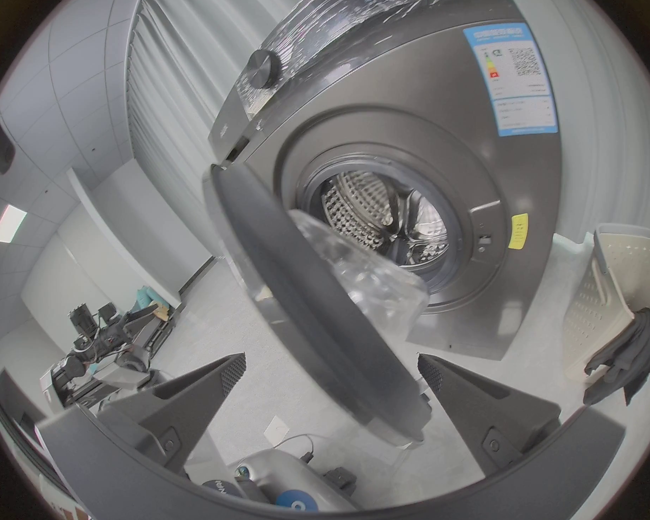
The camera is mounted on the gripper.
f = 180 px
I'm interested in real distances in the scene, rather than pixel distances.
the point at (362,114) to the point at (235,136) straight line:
0.251 m
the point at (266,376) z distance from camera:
0.778 m
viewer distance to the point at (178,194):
2.149 m
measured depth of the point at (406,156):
0.197 m
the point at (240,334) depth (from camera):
1.148 m
